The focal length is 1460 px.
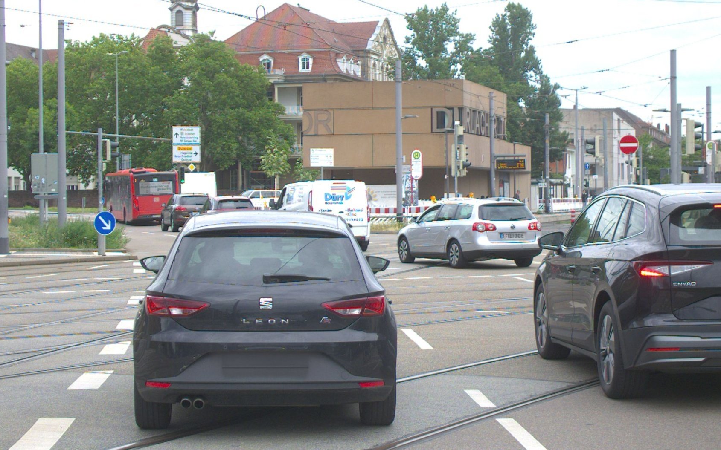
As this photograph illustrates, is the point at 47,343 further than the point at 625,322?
Yes

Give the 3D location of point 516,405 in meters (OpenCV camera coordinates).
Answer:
(1.15, 1.33, 10.83)

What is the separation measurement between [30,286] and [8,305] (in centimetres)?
460

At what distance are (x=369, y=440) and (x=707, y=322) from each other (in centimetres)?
244

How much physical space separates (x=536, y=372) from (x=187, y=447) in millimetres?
4473

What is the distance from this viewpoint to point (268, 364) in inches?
341

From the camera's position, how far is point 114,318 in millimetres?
18591

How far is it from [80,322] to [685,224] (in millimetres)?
9513

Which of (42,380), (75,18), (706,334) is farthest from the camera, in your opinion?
(75,18)

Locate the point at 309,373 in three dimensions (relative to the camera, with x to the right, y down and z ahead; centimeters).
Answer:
(-31, 88, 871)

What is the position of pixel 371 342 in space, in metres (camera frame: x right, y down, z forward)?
(0.07, 0.71, 8.82)

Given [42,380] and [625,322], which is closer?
[625,322]

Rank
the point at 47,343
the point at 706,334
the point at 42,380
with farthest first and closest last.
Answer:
the point at 47,343 > the point at 42,380 > the point at 706,334

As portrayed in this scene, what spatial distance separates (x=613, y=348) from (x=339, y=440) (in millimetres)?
2952

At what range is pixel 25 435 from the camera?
9.47 meters

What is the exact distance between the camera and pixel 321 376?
8698 millimetres

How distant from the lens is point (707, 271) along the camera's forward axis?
9860mm

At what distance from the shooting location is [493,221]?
98.7ft

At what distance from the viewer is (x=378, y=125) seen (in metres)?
80.0

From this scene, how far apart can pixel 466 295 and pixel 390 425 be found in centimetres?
1324

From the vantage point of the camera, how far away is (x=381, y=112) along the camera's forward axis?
262 ft

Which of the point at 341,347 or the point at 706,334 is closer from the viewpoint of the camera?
the point at 341,347

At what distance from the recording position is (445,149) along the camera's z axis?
79.0 meters
